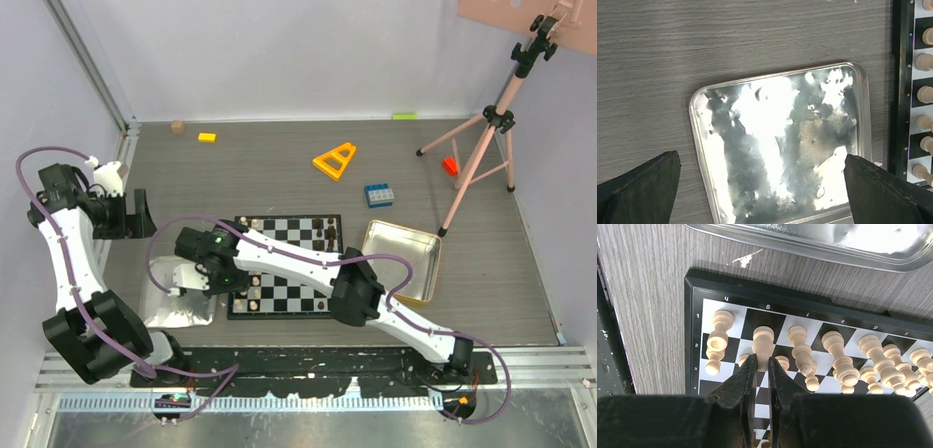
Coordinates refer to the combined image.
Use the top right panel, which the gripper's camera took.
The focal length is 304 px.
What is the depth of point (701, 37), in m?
0.281
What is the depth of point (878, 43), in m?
0.321
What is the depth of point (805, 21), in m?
0.298
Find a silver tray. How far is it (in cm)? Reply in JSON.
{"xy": [704, 136], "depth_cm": 30.6}
